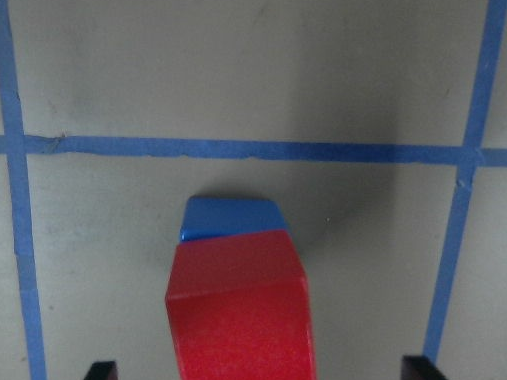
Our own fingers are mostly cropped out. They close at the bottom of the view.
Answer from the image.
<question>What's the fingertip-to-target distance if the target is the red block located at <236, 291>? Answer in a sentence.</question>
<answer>The gap is 28 mm.</answer>
